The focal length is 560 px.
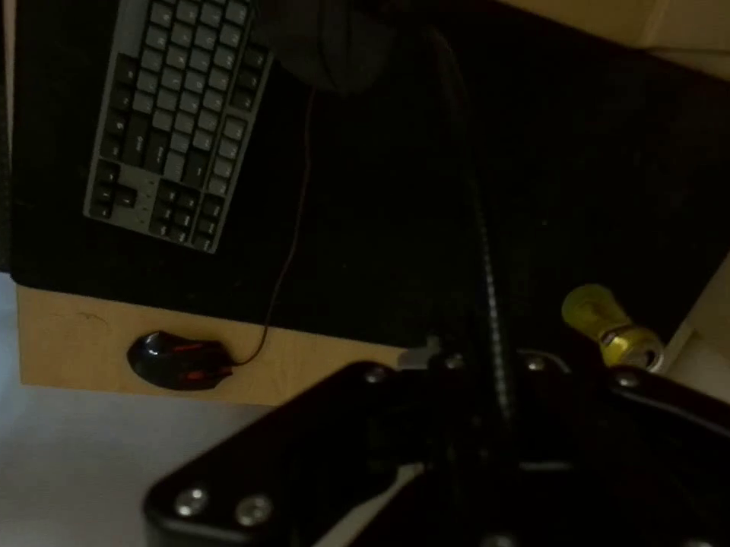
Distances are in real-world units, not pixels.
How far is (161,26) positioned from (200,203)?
0.526 feet

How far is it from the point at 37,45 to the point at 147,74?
96 mm

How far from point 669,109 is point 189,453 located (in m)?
0.938

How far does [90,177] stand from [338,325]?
0.313 metres

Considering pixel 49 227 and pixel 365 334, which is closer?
pixel 49 227

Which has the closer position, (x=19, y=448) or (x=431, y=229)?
(x=431, y=229)

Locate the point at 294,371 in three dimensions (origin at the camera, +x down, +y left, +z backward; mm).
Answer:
(124, 89, -705)

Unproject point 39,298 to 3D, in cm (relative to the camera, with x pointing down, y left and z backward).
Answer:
(2.6, 34.7, -59.6)

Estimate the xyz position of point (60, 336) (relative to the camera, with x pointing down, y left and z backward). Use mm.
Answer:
(70, 340, -623)

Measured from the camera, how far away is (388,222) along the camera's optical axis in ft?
2.029

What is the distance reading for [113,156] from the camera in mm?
518

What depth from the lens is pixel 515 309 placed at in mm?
706

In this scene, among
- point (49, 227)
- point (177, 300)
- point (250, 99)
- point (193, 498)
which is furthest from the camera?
point (177, 300)

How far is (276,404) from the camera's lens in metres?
0.728

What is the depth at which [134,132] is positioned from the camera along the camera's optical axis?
0.508 metres

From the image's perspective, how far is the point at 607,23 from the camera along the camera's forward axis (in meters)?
0.549

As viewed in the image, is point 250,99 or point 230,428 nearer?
point 250,99

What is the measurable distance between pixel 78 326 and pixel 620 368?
0.623 m

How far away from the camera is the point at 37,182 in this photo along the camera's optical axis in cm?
53.6

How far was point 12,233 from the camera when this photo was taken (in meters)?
0.556

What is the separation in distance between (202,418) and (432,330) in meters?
0.611

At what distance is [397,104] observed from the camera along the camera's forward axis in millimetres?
556

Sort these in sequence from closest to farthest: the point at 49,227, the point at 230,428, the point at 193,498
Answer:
the point at 193,498, the point at 49,227, the point at 230,428
